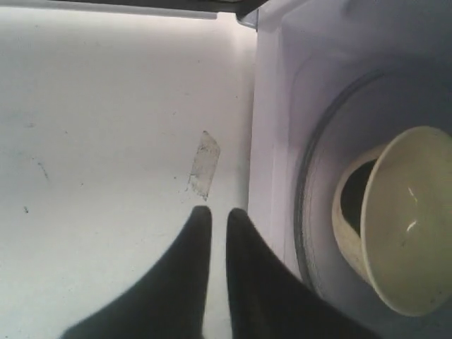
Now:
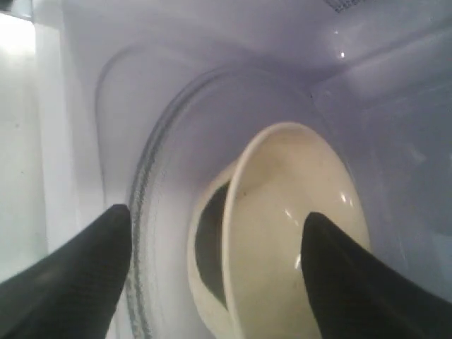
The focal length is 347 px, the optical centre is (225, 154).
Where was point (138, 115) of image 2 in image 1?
[315, 102]
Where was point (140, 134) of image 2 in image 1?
[314, 116]
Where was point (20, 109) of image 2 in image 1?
[239, 87]
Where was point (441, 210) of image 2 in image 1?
out of view
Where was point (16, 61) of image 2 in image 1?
[240, 53]
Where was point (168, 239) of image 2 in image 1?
[321, 190]
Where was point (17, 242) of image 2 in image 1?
[231, 171]
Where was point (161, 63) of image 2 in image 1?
[337, 63]
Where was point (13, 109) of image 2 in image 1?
[235, 88]
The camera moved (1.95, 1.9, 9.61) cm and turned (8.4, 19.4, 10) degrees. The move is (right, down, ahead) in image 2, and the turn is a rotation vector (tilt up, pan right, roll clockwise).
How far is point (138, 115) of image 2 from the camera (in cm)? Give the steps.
Match in image 1: (315, 102)
Lens distortion: small
Corrected for the turn = (315, 102) rotated by (-8.4, -19.4, -10) degrees = (190, 150)
Disparity in x = 190 - 138 = 52 px
Pixels from centre = 190 - 225 = -35 px
Depth = (focal length * move right - pixels from centre * move ahead) / disparity = (347 * 1.95 - (-35) * 9.61) / 52 = (676.65 - (-336.35)) / 52 = 1013 / 52 = 19.5 cm
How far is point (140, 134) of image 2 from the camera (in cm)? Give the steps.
Match in image 1: (314, 116)
Lens distortion: small
Corrected for the turn = (314, 116) rotated by (-8.4, -19.4, -10) degrees = (191, 163)
Disparity in x = 191 - 140 = 51 px
Pixels from centre = 191 - 225 = -34 px
Depth = (focal length * move right - pixels from centre * move ahead) / disparity = (347 * 1.95 - (-34) * 9.61) / 51 = (676.65 - (-326.74)) / 51 = 1003.39 / 51 = 19.7 cm
